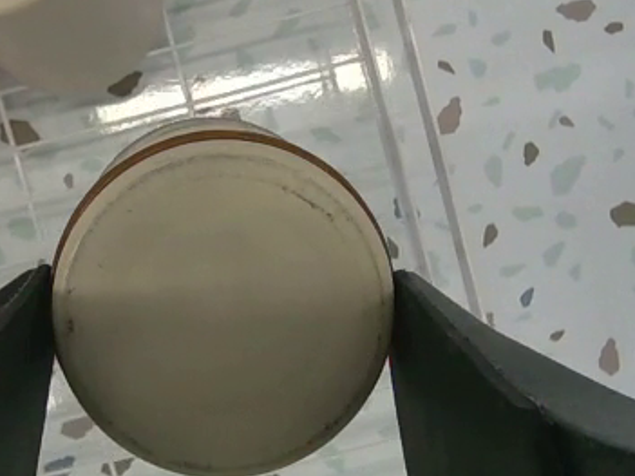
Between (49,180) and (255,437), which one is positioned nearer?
(255,437)

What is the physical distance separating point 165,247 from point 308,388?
0.038m

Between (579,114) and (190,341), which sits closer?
(190,341)

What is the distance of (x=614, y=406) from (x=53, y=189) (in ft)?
1.084

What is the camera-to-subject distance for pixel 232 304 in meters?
0.129

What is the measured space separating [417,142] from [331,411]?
27.1 cm

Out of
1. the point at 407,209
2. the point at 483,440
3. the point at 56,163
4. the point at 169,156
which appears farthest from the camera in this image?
the point at 407,209

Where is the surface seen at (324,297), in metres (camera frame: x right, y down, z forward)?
(0.001, 0.011, 0.132)

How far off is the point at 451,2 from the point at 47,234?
0.247 metres

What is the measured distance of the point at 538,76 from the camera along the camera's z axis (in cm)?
39.5

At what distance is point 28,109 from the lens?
14.00 inches

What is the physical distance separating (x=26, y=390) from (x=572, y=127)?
1.161 feet

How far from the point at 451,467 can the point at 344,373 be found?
3.6 centimetres

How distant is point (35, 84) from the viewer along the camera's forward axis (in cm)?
29.0

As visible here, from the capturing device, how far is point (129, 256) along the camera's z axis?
0.125 metres

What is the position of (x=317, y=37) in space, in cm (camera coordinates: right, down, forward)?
(0.0, -10.6, 37.4)

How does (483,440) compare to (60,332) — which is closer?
(483,440)

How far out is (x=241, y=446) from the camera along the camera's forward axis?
13.6cm

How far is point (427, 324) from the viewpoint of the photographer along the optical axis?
116 mm

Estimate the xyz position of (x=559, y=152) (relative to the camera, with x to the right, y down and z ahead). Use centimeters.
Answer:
(13.0, -4.7, 40.2)

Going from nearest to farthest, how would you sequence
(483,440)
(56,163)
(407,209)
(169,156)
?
(483,440), (169,156), (56,163), (407,209)

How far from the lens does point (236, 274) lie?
0.422ft

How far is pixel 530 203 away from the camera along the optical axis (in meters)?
0.403
